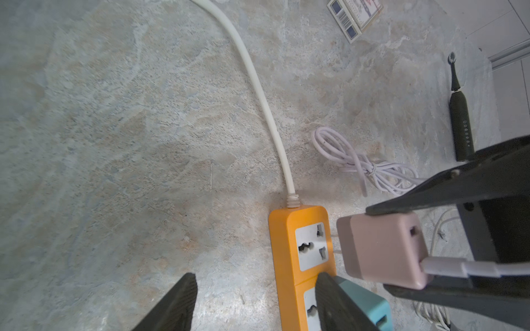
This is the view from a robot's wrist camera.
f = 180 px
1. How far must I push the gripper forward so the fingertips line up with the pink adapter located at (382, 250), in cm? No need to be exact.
3 cm or so.
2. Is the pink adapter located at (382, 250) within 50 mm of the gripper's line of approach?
no
